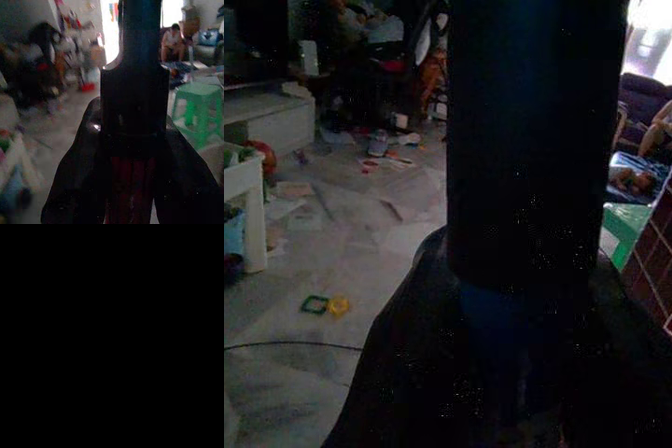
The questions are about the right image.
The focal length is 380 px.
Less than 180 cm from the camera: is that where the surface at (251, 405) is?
Yes
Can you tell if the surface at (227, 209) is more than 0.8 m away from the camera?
Yes
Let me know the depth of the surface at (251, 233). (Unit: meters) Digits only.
1.195
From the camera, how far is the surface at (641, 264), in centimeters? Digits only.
51.2
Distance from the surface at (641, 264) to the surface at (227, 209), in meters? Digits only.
1.215
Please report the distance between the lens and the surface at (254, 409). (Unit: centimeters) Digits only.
89.7
